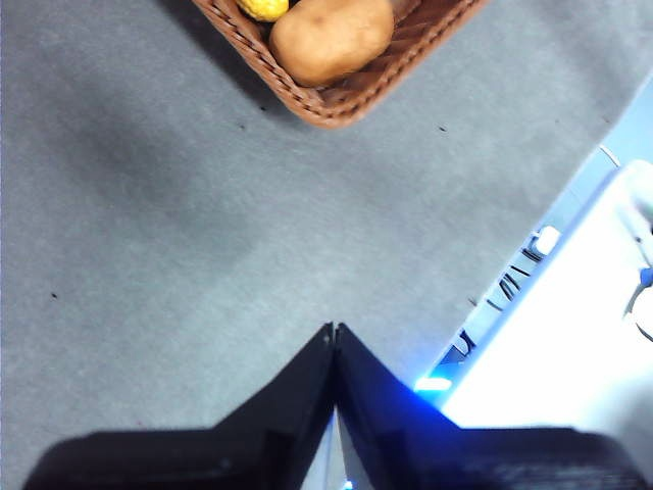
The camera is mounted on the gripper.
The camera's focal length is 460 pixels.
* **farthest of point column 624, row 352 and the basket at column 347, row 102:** point column 624, row 352
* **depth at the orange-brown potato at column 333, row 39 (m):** 0.361
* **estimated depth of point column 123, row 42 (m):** 0.386
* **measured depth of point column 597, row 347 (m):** 0.417
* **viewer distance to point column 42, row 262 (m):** 0.340
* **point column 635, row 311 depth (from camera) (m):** 0.430
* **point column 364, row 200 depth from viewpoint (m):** 0.404
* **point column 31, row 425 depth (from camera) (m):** 0.318
